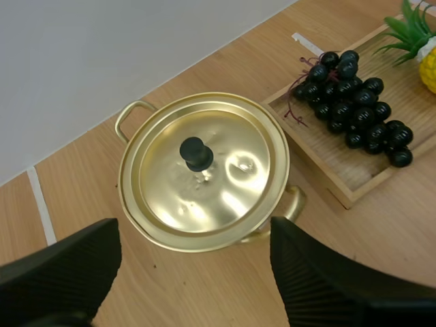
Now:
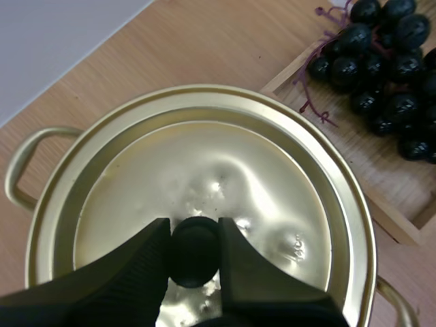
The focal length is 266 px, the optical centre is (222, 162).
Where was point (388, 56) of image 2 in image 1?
[337, 83]
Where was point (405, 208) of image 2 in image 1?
[350, 182]
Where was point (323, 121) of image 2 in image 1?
[299, 123]
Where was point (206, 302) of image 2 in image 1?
[198, 185]
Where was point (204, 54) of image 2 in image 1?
[233, 84]
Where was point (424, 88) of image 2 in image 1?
[354, 99]
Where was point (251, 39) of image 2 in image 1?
[264, 77]
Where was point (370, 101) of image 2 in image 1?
[325, 109]
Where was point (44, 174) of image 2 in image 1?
[126, 144]
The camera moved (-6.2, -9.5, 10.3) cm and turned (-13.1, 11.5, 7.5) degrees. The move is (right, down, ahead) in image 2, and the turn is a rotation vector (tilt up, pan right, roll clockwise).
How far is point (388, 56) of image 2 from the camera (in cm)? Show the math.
In image 1: (337, 83)
Lens distortion: small
Without the rotation = (337, 83) rotated by (13.1, -11.5, -7.5) degrees = (271, 6)
Parallax in x = 271 - 388 = -117 px
Pixels from centre = 271 - 222 = 49 px
Depth = (focal length * move right - pixels from centre * move ahead) / parallax = (266 * (-6.2) - 49 * 10.3) / (-117) = (-1649.2 - 504.7) / (-117) = -2153.9 / (-117) = 18.4 cm
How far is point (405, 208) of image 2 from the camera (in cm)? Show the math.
In image 1: (350, 182)
Lens distortion: small
Without the rotation = (350, 182) rotated by (13.1, -11.5, -7.5) degrees = (288, 109)
Parallax in x = 288 - 405 = -117 px
Pixels from centre = 288 - 222 = 66 px
Depth = (focal length * move right - pixels from centre * move ahead) / parallax = (266 * (-6.2) - 66 * 10.3) / (-117) = (-1649.2 - 679.8) / (-117) = -2329 / (-117) = 19.9 cm
